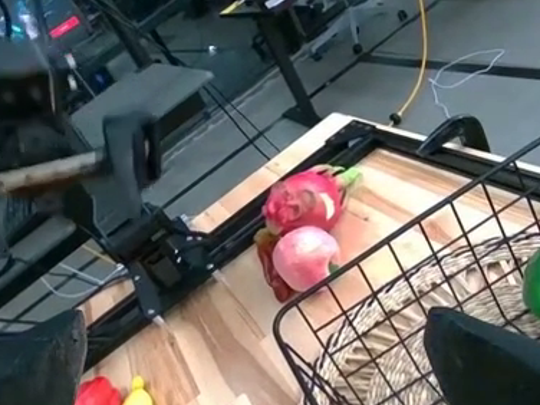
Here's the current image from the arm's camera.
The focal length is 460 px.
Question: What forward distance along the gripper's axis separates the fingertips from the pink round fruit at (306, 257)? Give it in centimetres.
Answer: Depth-wise, along the approach, the pink round fruit at (306, 257) lies in front of the fingers by 38.4 centimetres.

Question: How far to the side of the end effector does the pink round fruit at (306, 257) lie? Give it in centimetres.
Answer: Lining my fingers up with the pink round fruit at (306, 257) takes a sideways move of 8.6 centimetres right.

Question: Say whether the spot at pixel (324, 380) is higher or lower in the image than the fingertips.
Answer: In the image, the spot at pixel (324, 380) appears lower than the fingertips.

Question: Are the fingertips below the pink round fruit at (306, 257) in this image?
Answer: Yes.

